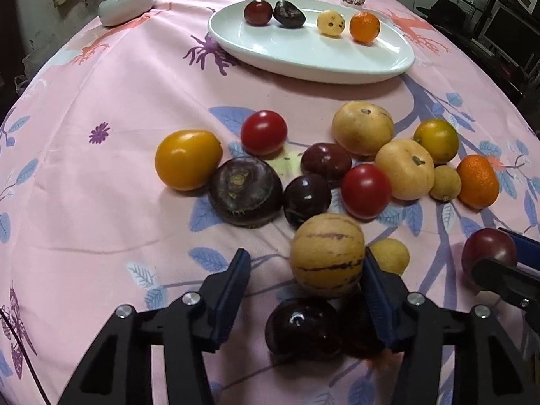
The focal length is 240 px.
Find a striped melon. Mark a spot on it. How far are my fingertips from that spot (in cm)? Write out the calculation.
Where the fingertips would meet: at (300, 254), depth ~ 13.1 cm
Striped melon: at (327, 254), depth ~ 9.5 cm
Ahead = object depth - fingertip depth = 9.5 - 13.1 = -3.6 cm
Right of the fingertips ~ 1.1 cm
Down from the fingertips ~ -0.9 cm
Total distance = sqrt(ahead**2 + right**2 + down**2) = sqrt((-3.6)**2 + 1.1**2 + (-0.9)**2) = 3.9 cm
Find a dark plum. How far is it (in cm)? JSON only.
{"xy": [303, 328], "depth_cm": 9.0}
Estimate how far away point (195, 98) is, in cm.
18.4
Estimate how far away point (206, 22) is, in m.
0.280
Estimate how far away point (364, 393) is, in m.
0.079
